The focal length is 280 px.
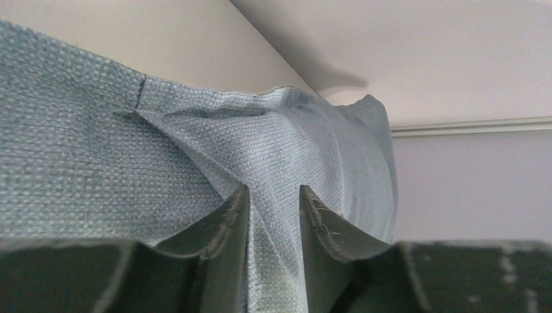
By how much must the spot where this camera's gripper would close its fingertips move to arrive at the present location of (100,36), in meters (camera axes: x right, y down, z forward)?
(-0.167, -0.133, 0.116)

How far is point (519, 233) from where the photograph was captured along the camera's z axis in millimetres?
656

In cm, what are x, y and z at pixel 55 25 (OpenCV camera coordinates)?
(-18.9, -11.2, 23.6)

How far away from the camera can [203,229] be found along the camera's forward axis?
8.7cm

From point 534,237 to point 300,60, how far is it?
671 millimetres

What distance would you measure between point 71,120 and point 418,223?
835mm

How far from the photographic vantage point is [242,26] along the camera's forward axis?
44.2cm

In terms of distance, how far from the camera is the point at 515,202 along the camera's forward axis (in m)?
0.68

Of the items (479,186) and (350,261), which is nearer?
(350,261)

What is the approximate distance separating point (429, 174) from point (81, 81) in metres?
0.85

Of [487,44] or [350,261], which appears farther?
[487,44]

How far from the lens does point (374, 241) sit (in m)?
0.08

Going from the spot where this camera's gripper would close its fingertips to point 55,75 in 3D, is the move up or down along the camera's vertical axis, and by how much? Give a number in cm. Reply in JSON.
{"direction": "up", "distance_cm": 5.4}

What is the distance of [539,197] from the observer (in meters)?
0.66

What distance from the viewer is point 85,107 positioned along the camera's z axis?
0.13 m

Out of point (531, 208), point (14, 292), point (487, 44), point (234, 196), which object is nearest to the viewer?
point (14, 292)

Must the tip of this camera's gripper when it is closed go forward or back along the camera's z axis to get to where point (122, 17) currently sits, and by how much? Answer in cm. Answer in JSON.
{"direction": "forward", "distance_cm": 13.4}

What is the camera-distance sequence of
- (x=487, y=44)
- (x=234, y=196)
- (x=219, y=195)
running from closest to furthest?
1. (x=234, y=196)
2. (x=219, y=195)
3. (x=487, y=44)

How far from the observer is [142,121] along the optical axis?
0.15 m

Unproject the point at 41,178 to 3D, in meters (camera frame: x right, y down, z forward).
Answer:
(-0.095, 0.009, 0.112)

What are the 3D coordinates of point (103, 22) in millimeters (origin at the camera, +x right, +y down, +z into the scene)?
(-168, -130, 267)

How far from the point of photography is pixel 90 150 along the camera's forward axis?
0.409 ft

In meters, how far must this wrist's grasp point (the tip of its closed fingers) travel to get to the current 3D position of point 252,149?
0.04

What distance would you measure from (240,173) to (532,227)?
2.610 ft

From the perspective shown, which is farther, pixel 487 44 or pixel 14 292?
pixel 487 44

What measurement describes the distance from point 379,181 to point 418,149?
19.91 inches

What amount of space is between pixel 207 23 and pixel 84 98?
0.952ft
